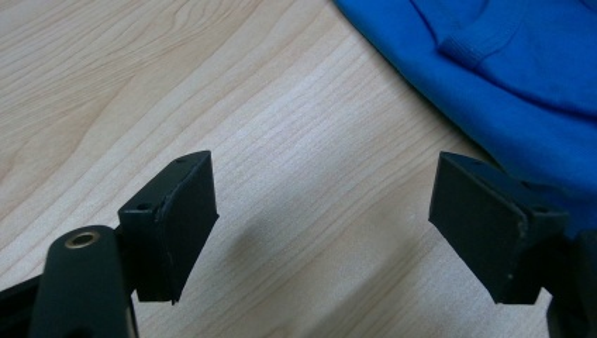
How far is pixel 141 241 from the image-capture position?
67mm

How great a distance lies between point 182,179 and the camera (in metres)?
0.079

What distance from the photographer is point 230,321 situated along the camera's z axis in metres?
0.102

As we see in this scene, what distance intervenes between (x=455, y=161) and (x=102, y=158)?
13.7 cm

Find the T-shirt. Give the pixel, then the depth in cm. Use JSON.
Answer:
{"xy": [520, 69], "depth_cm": 11.8}

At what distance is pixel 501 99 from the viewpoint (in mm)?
112

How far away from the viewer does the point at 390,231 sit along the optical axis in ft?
0.370

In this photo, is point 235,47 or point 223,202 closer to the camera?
point 223,202

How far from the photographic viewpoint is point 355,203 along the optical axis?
0.118 m

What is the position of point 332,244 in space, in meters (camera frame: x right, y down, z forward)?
(0.013, 0.027, 0.112)

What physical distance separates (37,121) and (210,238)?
4.09 inches

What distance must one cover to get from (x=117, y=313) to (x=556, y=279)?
8.4cm

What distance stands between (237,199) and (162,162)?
1.47 inches

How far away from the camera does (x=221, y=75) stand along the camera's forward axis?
0.147 m

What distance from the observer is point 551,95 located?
109 millimetres

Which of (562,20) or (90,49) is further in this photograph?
(90,49)

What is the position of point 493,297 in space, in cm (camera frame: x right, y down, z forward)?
(4.6, 3.0, 7.2)
